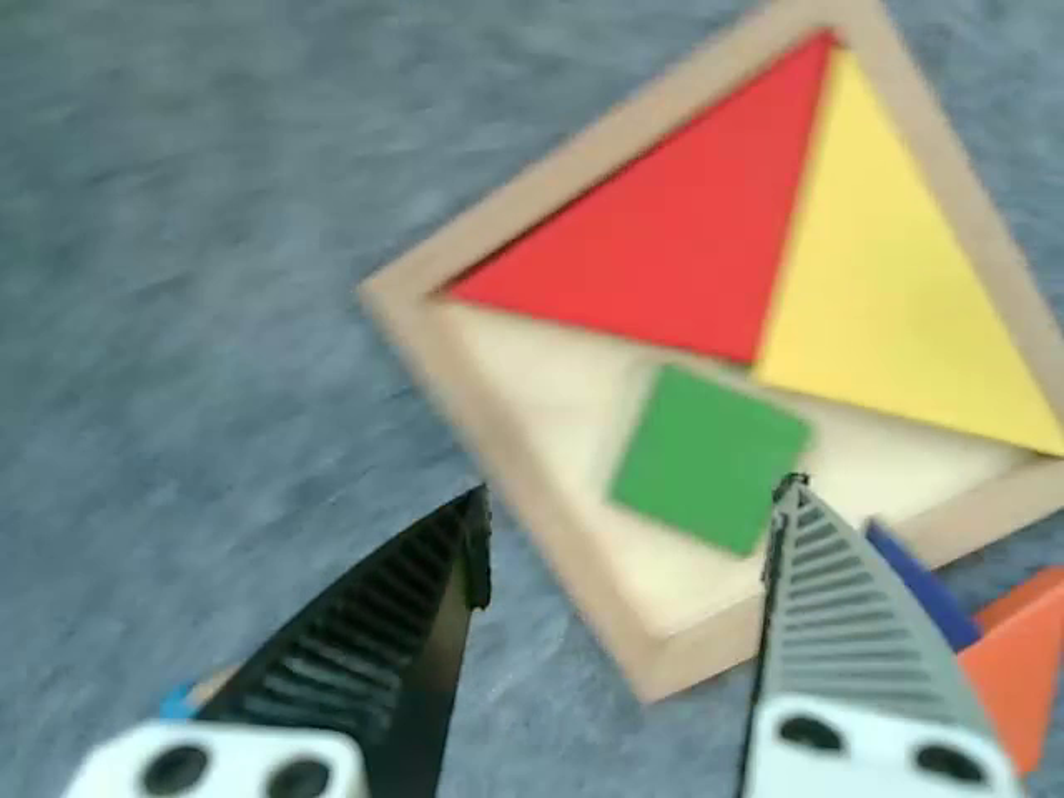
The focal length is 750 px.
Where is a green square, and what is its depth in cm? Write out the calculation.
Pixel: (709, 459)
Edges: (678, 528), (740, 390)
Apparent span = √((740 − 678)² + (528 − 390)²) = 151 px
Real span ≈ 3.4 cm
Distance from the camera = focal length × real span ÷ apparent span = 750 × 3.4 ÷ 151 = 16.9 cm
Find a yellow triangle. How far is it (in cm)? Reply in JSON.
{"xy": [883, 300], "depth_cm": 15.4}
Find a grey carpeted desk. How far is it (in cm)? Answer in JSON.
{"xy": [167, 250], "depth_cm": 17.6}
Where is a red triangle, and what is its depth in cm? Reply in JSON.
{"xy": [680, 231], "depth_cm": 15.5}
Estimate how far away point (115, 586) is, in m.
0.200
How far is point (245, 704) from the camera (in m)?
0.081
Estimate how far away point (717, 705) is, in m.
0.191
